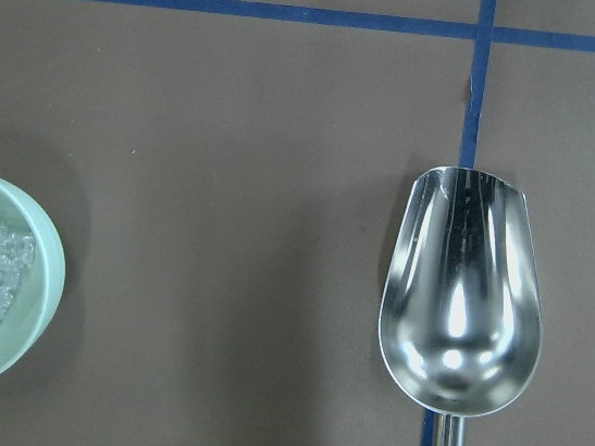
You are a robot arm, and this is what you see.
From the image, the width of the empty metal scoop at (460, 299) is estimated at 10 cm.
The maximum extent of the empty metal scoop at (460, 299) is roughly 15 cm.
